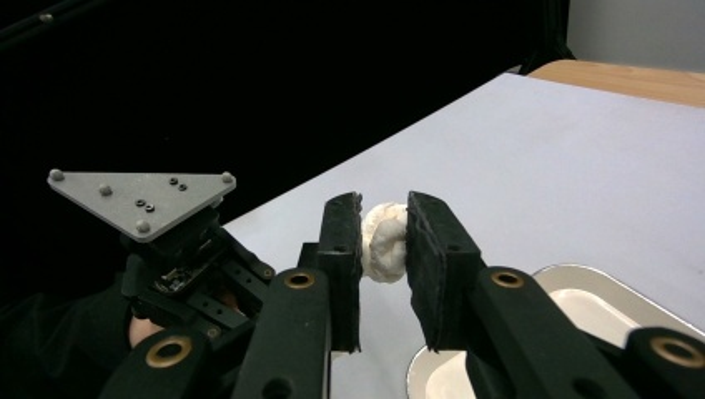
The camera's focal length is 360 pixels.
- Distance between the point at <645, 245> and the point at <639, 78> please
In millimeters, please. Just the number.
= 301
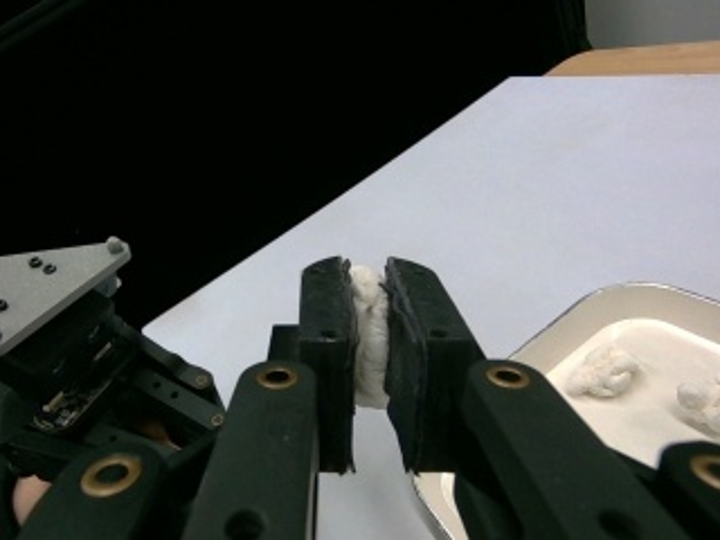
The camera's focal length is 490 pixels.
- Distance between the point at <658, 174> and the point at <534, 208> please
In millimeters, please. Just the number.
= 76
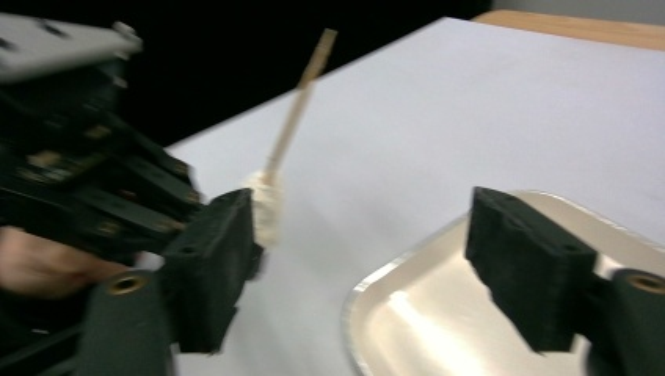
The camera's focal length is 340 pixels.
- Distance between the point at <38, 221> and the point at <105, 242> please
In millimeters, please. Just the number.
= 29
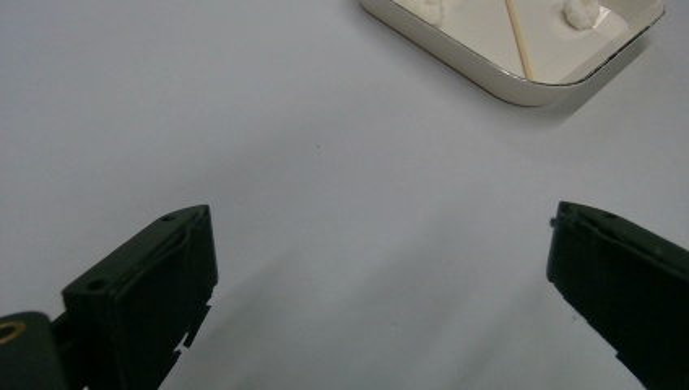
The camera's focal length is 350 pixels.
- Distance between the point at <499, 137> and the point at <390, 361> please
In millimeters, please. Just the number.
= 112
